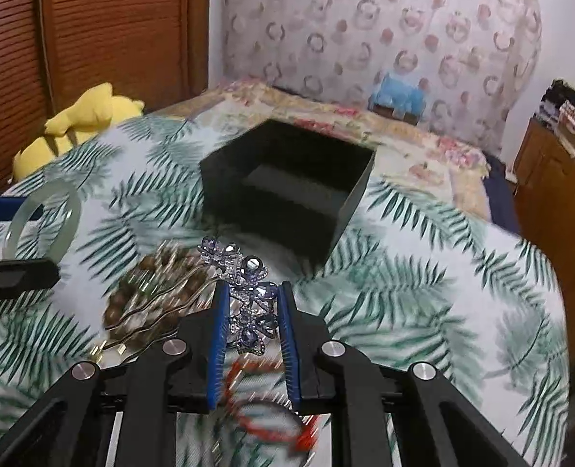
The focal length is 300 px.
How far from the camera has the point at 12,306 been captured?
0.556 feet

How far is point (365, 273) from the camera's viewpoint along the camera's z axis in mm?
248

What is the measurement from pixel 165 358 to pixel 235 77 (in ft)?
8.191

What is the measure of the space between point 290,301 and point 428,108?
6.998ft

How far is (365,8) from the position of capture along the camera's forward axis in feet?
4.985

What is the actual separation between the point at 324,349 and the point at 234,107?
130.0 cm

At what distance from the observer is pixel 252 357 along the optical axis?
183mm

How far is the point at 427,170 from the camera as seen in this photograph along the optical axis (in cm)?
102.1

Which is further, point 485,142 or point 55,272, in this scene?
point 485,142

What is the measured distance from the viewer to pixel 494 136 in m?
1.645

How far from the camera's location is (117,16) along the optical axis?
2.434ft

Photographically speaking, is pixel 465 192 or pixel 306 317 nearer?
pixel 306 317

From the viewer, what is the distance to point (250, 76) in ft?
6.960

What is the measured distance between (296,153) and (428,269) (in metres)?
0.189

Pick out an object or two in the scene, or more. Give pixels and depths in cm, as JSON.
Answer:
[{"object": "jeweled hair comb", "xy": [245, 273], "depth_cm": 13.5}]

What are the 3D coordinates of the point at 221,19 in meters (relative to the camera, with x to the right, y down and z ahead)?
(-0.473, -1.684, 1.872)

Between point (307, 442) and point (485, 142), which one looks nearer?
point (307, 442)

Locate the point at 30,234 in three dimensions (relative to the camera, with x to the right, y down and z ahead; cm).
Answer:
(-26.9, 0.5, 23.0)
